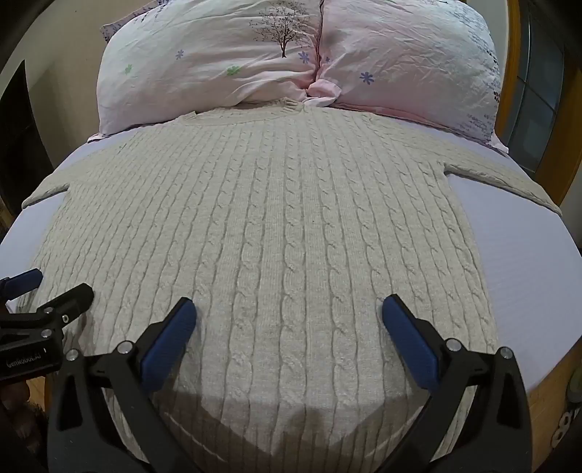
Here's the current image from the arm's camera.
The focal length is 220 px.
proximity winner the spot at (377, 279) vs the spot at (286, 104) = The spot at (377, 279)
depth reading for the spot at (444, 177) = 8.0 inches
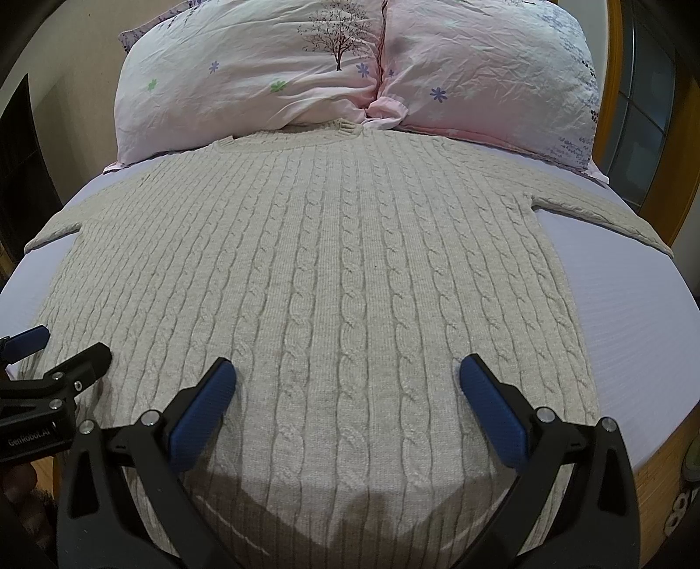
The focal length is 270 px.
proximity winner the spot at (287, 138) vs the spot at (257, 204) = The spot at (257, 204)
depth reading for the spot at (407, 498) = 2.9 inches
